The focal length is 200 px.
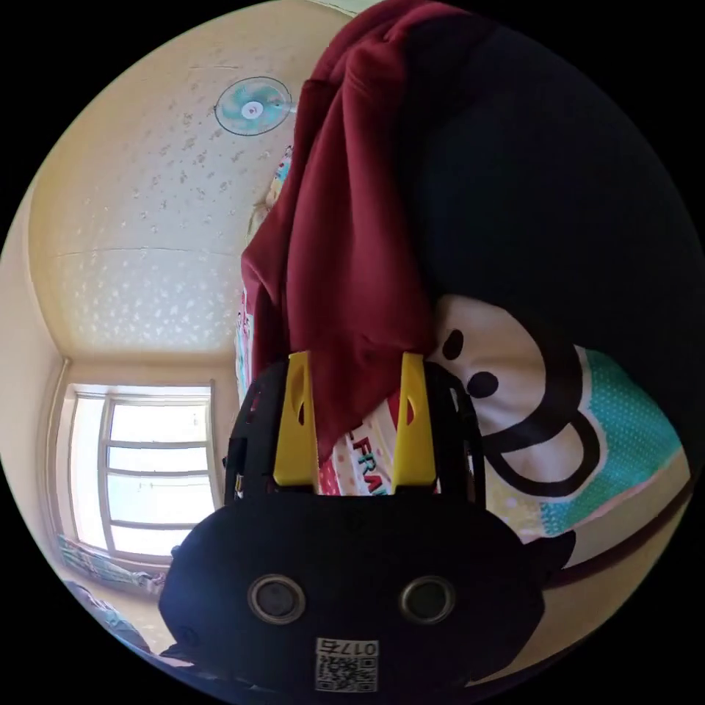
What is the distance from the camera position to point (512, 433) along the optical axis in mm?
95

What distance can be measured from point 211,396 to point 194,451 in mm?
678

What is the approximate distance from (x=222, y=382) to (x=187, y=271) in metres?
1.361

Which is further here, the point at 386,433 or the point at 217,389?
the point at 217,389

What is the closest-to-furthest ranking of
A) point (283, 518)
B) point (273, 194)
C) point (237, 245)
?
point (283, 518)
point (273, 194)
point (237, 245)

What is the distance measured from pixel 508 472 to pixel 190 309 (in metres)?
2.302

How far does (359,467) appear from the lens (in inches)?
8.24

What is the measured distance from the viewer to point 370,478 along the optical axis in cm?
19.4

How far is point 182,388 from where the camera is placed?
1933 mm

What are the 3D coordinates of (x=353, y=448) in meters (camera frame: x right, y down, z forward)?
(0.000, 0.101, 0.220)

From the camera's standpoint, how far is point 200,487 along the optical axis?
1.573 metres

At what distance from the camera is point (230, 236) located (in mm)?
1261

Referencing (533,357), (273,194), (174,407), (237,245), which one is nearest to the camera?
(533,357)

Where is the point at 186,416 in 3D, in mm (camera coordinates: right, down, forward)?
(-2026, 690, 1950)

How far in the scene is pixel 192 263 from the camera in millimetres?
1273

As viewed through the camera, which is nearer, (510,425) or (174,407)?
(510,425)

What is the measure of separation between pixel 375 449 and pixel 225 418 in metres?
2.383

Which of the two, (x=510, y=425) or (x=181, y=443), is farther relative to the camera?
(x=181, y=443)

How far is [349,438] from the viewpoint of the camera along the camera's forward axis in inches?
9.03

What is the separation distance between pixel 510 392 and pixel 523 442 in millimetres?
31

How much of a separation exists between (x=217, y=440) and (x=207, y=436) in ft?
0.752

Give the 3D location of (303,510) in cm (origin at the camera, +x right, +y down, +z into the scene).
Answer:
(-1.3, 4.1, 4.6)

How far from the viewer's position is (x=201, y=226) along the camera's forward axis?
3.578 feet
